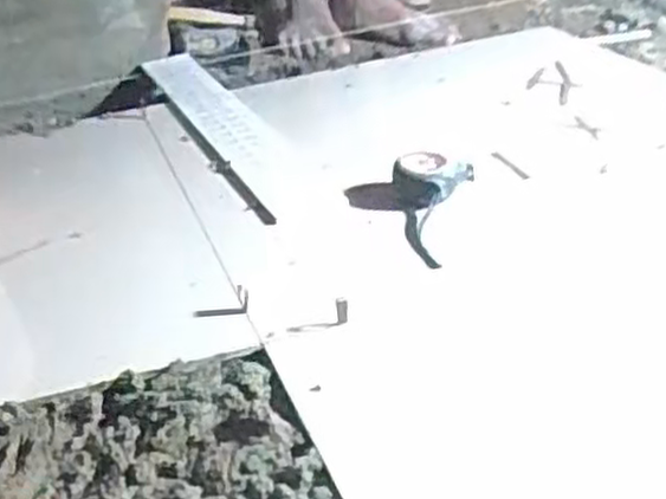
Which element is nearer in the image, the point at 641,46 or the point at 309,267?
the point at 309,267

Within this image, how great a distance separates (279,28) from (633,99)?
0.678 metres

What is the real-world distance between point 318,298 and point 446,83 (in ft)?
1.583

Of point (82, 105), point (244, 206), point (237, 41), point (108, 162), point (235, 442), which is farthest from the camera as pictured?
point (237, 41)

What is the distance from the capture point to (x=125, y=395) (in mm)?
633

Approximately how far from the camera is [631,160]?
95.4 centimetres

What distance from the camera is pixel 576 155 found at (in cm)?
94.9

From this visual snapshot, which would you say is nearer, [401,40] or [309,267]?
[309,267]

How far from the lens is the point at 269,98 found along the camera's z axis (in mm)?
1183

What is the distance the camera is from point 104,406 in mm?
625

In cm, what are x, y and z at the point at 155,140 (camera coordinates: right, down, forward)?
(-21.1, -13.0, 105.1)

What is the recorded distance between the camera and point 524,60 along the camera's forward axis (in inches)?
44.09

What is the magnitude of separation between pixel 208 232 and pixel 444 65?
0.416 metres

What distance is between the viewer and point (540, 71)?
110.2 centimetres

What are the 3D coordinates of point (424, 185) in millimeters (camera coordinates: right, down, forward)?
(81, -59, 837)

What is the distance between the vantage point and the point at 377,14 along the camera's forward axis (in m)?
1.338

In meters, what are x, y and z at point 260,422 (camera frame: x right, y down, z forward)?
(-0.048, 0.115, 0.597)

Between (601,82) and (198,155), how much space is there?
476mm

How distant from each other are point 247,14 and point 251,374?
39.76 inches

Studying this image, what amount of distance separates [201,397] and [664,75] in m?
0.787

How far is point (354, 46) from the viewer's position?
54.77 inches

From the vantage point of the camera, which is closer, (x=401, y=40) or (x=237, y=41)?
(x=401, y=40)

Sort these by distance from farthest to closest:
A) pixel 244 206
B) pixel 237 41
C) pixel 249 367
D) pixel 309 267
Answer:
pixel 237 41, pixel 244 206, pixel 309 267, pixel 249 367
